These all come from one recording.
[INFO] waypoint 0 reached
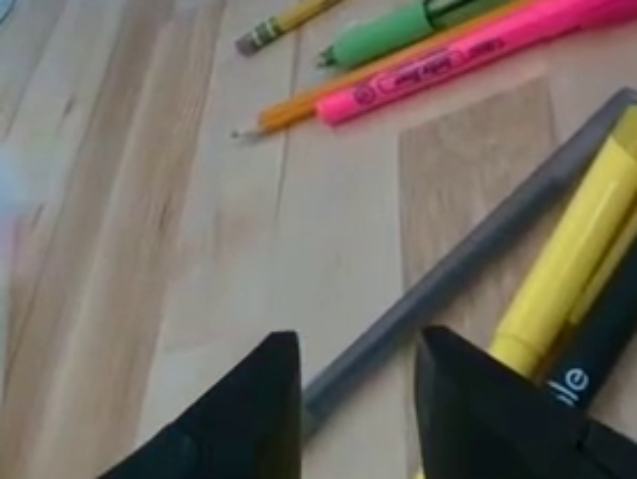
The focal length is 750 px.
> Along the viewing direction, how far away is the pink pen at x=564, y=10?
about 205 mm
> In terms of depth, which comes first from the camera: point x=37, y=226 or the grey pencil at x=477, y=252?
the grey pencil at x=477, y=252
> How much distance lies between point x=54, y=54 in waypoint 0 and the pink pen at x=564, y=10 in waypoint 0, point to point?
about 334 mm
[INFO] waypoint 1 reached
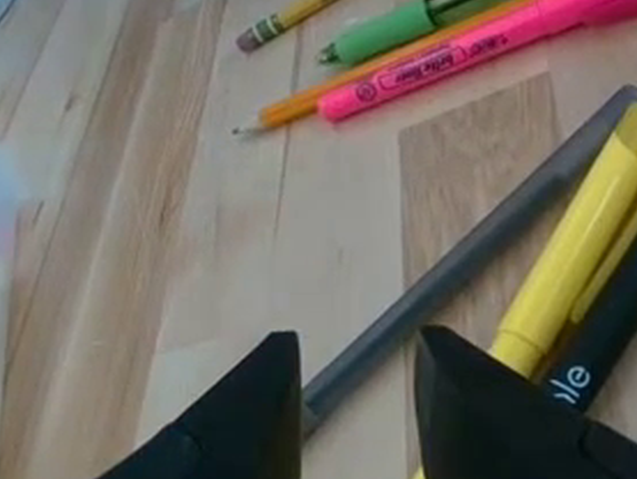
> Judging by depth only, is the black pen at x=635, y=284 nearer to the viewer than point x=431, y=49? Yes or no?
yes
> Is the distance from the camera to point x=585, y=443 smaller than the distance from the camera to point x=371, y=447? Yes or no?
yes
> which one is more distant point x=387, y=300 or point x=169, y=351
point x=169, y=351
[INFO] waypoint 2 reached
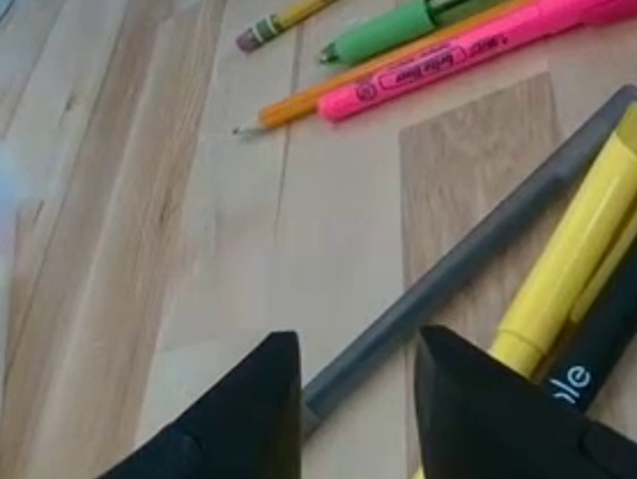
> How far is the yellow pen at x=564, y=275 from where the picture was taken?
about 158 mm
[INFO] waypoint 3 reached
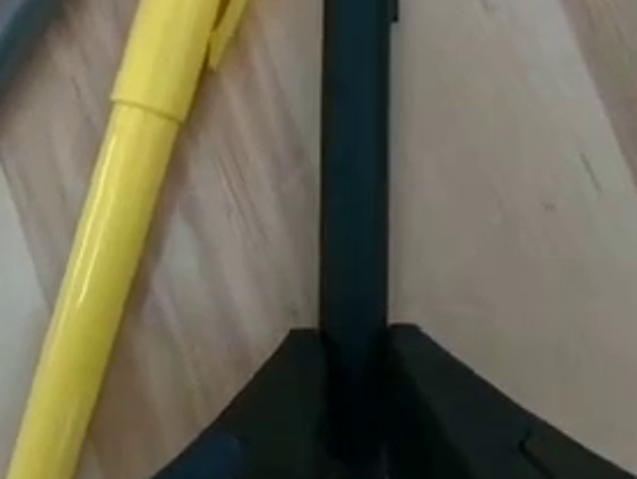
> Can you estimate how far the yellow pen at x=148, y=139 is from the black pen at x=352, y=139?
about 29 mm
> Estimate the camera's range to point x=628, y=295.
about 110 mm
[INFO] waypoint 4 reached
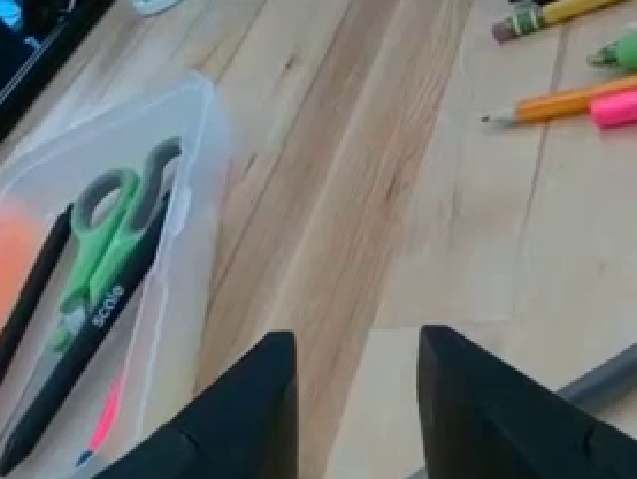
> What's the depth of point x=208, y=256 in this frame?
about 287 mm
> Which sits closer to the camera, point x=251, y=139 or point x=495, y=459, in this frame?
point x=495, y=459
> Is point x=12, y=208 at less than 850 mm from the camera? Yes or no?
yes
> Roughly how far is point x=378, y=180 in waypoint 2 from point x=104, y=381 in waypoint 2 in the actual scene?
about 108 mm
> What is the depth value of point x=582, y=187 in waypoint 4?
about 223 mm
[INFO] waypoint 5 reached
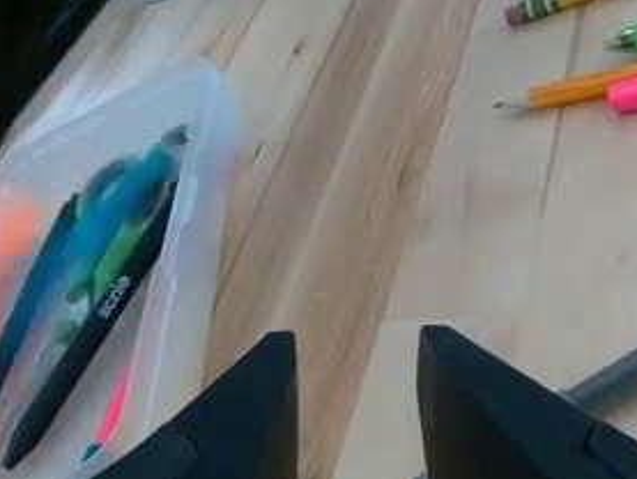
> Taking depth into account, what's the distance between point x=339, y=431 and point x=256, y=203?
about 125 mm
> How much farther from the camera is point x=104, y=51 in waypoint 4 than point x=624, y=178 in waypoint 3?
482 mm
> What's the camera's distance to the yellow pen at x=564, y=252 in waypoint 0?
about 161 mm
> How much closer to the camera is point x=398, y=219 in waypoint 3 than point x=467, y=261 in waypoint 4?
116 mm
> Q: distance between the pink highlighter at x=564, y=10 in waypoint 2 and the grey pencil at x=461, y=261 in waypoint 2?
about 79 mm
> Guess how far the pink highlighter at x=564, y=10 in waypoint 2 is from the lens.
about 205 mm
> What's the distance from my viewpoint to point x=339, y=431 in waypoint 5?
about 206 mm
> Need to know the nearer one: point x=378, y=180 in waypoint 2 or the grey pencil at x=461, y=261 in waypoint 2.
the grey pencil at x=461, y=261 in waypoint 2
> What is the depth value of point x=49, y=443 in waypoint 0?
about 237 mm
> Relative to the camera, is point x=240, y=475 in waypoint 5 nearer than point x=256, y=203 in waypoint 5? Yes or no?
yes
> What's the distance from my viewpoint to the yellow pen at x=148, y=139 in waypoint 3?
about 106 mm
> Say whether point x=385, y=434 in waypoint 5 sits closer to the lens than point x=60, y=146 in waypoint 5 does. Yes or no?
yes
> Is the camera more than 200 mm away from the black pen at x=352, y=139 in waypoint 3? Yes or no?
no
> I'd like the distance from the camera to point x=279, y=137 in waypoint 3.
about 113 mm
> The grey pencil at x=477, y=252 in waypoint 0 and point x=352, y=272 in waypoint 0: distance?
about 38 mm
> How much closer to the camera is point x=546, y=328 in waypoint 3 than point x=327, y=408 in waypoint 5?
103 mm
